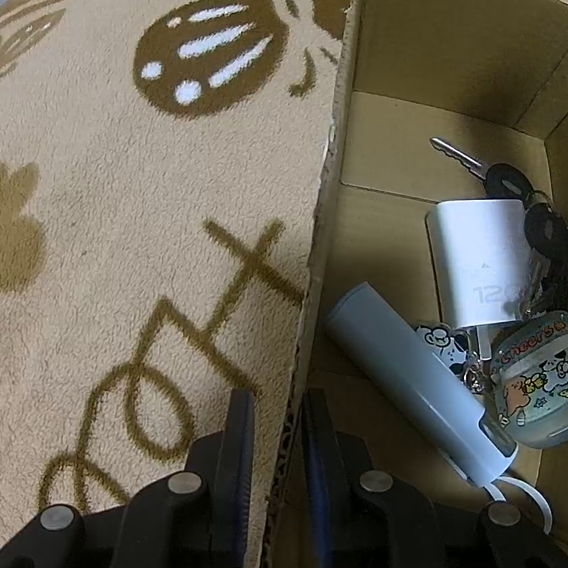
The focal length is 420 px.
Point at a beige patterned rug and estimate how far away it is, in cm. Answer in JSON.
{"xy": [25, 179], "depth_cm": 22.7}
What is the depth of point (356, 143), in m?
0.22
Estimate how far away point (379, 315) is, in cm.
17.1
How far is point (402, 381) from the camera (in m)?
0.17
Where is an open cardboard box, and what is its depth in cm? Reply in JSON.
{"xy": [437, 30], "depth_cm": 16.6}
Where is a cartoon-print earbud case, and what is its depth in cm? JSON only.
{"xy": [548, 381], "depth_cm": 14.0}
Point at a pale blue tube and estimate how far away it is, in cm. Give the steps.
Position in the image: (406, 381)
Endpoints: (398, 409), (445, 364)
Size in pixels = √((445 - 398)² + (409 - 364)²) = 65 px
Actual size ≈ 2.7 cm
Distance from the camera = focal length × actual size / size in pixels = 420 × 2.7 / 65 = 17.4 cm
